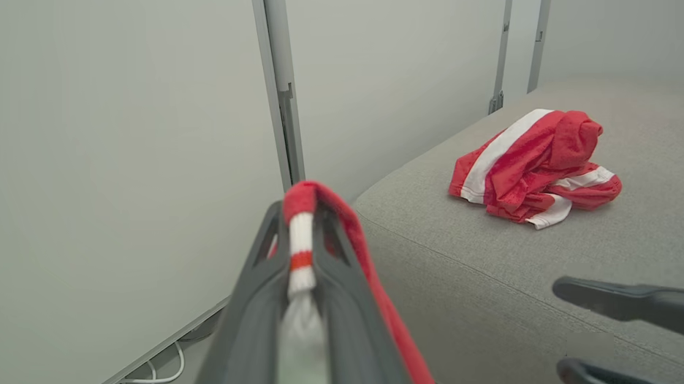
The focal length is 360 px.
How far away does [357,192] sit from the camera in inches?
42.72

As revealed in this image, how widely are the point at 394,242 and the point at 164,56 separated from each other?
1.565ft

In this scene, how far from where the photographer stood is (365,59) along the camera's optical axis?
925mm

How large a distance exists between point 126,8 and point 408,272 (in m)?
0.57

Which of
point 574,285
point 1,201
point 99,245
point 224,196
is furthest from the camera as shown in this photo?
point 224,196

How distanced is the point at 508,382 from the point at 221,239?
57.1 cm

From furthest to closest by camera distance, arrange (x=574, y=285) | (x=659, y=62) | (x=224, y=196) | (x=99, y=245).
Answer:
1. (x=659, y=62)
2. (x=224, y=196)
3. (x=99, y=245)
4. (x=574, y=285)

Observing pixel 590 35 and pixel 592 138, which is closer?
pixel 592 138

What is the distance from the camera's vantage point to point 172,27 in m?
0.56

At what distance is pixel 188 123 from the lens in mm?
626

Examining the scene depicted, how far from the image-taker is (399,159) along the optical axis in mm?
1195

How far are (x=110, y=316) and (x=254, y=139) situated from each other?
0.44 metres

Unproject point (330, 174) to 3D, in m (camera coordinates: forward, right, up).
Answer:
(0.965, -0.029, 0.050)

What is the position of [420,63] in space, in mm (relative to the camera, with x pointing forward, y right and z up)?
(1109, 240, 393)

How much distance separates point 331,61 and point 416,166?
0.34m

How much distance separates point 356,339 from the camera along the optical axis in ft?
0.20

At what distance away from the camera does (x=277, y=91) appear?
0.76 metres

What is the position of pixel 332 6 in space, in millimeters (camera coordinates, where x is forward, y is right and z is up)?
(792, -19, 415)

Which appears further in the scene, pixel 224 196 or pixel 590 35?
pixel 590 35

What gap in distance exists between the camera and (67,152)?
497 millimetres

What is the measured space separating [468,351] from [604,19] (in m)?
1.30

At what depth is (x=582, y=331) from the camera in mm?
393

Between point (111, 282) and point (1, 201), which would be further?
point (111, 282)
